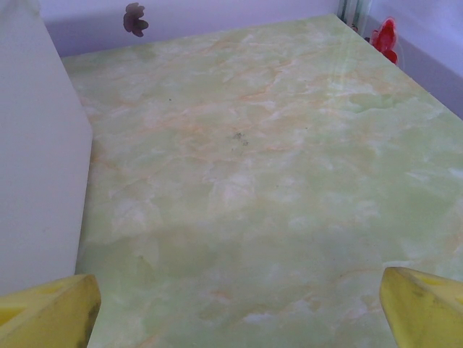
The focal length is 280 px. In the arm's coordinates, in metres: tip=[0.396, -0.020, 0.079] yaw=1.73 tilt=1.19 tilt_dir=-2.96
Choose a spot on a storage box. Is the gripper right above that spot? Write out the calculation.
Storage box: at (37, 181)
Going straight down, the gripper lands at: (247, 338)
Error right in the image ~ -0.103 m
Error up in the image ~ 0.059 m
Image right, in the arm's axes = (cos(yaw), sin(yaw)) = (cos(1.73), sin(1.73)) = (-0.159, 0.987)
Image up, in the arm's axes = (-sin(yaw), cos(yaw)) = (-0.987, -0.159)
Move = error right * image right + error up * image up = -0.103 * (-0.159, 0.987) + 0.059 * (-0.987, -0.159) = (-0.042, -0.111) m
Goal = tip + move = (0.396, -0.020) + (-0.042, -0.111) = (0.354, -0.131) m
Distance to move = sqrt((-0.042)**2 + (-0.111)**2) = 0.119 m
Lined up (within 0.02 m)? 0.119 >= 0.02, so no
